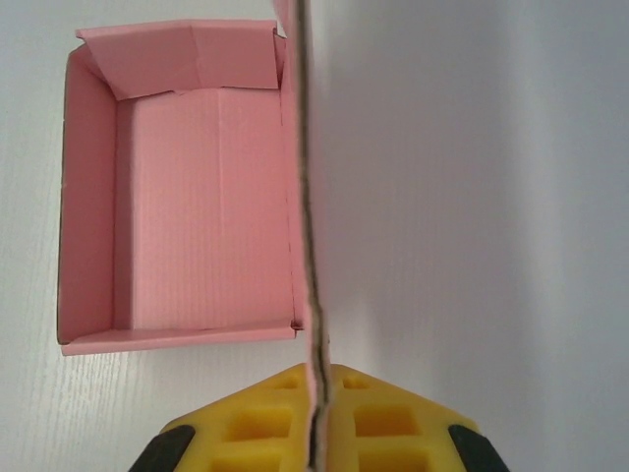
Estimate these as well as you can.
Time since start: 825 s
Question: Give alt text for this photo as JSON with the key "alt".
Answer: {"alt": "An empty cardboard box with its lid raised on a pale surface, seen from above with gripper fingers at the bottom edge."}

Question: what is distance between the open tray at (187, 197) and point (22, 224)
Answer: roughly 9.2 cm

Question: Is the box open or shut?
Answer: The box is open.

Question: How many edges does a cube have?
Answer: A cube has 12 edges.

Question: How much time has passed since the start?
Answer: 825 s

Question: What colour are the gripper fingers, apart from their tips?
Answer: Yellow

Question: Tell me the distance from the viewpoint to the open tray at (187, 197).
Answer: roughly 21.8 cm

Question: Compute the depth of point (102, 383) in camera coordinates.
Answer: roughly 20.3 cm

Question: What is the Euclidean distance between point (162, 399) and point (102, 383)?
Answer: roughly 3.3 cm

